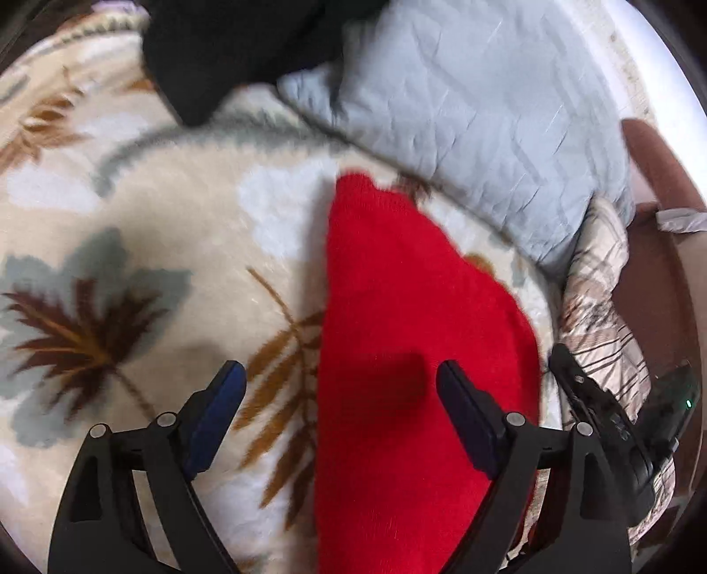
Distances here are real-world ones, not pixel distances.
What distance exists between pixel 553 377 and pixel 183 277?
0.40 metres

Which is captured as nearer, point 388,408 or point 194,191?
point 388,408

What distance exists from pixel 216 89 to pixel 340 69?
0.439ft

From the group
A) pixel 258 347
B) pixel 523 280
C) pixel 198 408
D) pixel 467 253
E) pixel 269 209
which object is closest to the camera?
pixel 198 408

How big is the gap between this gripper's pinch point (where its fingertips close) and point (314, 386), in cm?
3.0

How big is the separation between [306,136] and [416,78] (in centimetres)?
11.1

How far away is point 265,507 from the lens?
105mm

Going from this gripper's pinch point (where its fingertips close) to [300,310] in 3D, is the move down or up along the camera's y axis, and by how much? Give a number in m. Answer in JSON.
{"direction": "up", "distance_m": 0.022}

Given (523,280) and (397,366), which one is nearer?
(397,366)

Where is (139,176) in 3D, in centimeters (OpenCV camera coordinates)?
(-13.4, -7.5, 13.4)

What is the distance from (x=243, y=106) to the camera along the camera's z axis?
19.6 cm

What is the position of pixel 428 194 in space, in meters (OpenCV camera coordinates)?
(0.093, -0.098, 0.265)

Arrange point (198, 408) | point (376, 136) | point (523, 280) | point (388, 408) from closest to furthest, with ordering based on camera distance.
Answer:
point (198, 408) → point (388, 408) → point (376, 136) → point (523, 280)

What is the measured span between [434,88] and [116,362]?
296 mm

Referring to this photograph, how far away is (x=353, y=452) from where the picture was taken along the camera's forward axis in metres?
0.10

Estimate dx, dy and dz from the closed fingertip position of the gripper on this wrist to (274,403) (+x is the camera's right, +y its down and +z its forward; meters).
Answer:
(-0.035, 0.027, 0.002)

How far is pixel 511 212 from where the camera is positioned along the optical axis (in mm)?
275

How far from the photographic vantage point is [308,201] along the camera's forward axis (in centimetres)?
18.8

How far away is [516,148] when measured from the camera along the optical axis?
21.7 centimetres

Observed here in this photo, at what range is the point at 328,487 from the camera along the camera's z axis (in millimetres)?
99

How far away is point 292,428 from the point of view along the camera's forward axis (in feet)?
0.43

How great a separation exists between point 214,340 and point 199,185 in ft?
0.33

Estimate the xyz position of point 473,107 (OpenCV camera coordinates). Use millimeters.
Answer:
(124, -168, 189)

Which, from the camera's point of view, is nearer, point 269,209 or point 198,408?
point 198,408

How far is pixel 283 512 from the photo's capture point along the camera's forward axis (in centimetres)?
10.8

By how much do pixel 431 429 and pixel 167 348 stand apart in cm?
13.4

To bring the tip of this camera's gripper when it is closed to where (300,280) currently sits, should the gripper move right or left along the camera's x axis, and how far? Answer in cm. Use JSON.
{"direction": "left", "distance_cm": 2.4}
